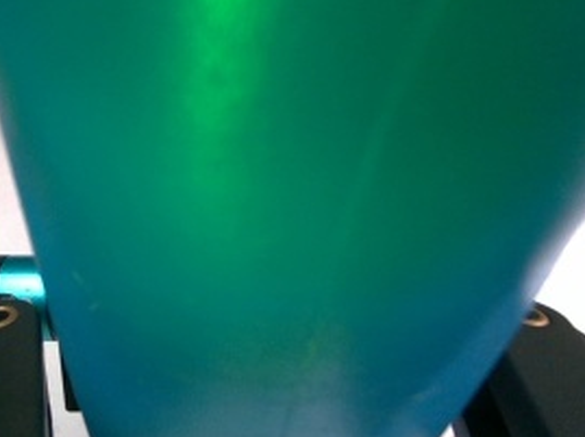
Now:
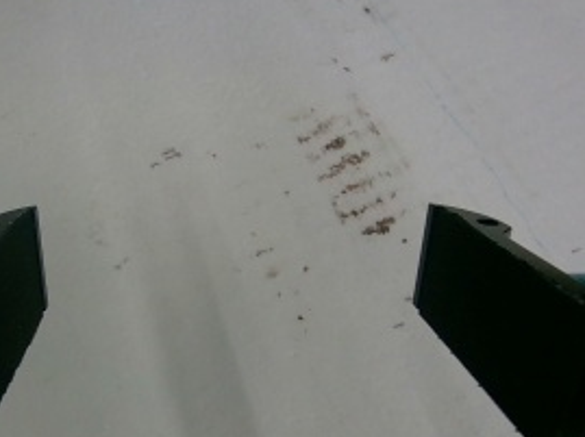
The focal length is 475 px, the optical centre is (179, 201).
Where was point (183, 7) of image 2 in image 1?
hidden
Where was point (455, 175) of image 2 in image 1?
hidden
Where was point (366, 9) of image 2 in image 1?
hidden
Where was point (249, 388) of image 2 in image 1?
out of view
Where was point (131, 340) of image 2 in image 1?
out of view
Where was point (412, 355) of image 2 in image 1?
out of view
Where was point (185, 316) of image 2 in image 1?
out of view
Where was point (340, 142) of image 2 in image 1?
hidden
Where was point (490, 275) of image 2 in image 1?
on the gripper
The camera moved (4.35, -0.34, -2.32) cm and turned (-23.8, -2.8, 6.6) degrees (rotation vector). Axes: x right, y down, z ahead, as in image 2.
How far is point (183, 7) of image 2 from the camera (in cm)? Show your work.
Match in image 1: hidden, so can't triangulate
Estimated depth ≈ 26.7 cm
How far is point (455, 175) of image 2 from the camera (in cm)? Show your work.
Match in image 1: hidden, so can't triangulate
Estimated depth ≈ 22.4 cm
